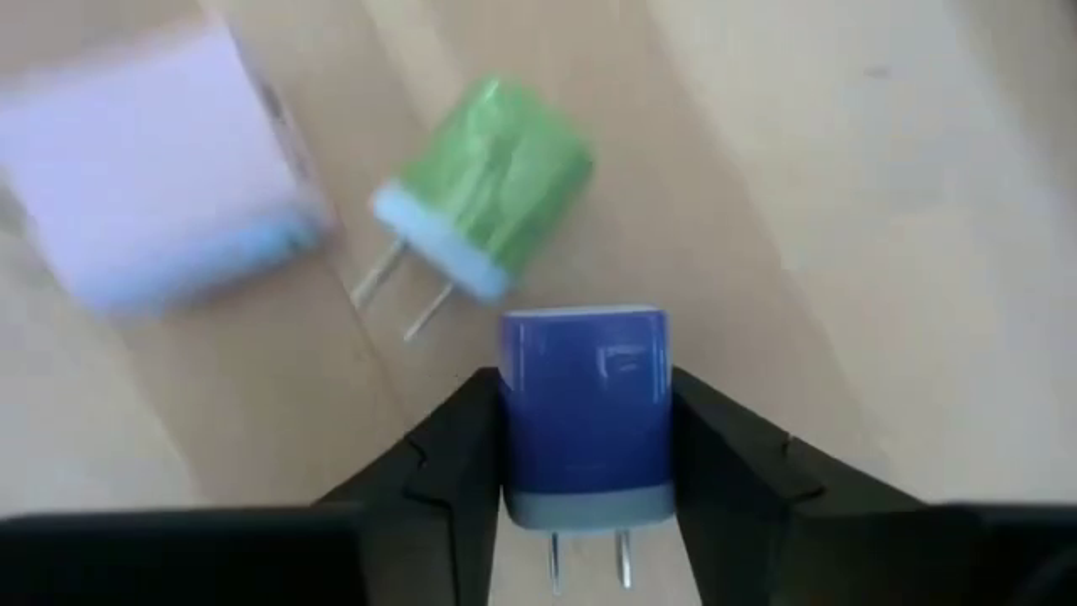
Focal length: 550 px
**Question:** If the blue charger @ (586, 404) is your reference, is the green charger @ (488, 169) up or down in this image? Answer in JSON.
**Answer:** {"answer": "up"}

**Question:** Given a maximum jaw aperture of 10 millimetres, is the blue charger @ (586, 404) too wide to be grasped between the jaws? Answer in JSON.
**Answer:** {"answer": true}

